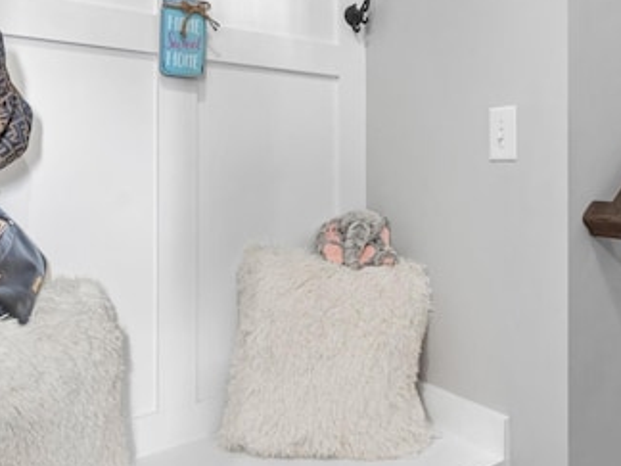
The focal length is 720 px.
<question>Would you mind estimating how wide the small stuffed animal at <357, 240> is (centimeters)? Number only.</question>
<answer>17.1</answer>
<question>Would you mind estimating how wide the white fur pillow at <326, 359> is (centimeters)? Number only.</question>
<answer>40.9</answer>
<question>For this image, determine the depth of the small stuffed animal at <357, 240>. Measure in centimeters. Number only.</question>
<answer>165.4</answer>
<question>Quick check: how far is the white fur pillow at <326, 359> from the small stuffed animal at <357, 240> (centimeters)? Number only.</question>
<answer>28.8</answer>
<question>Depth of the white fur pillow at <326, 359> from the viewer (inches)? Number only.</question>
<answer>59.0</answer>
